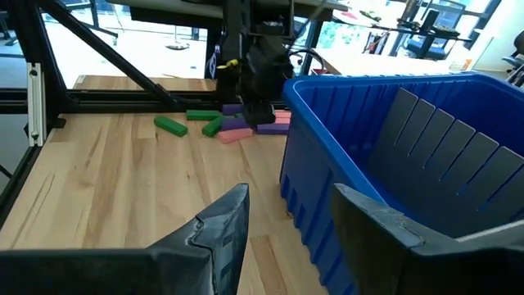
Aligning the TCP with the grey divider near (440, 167) requires a shift to the right.
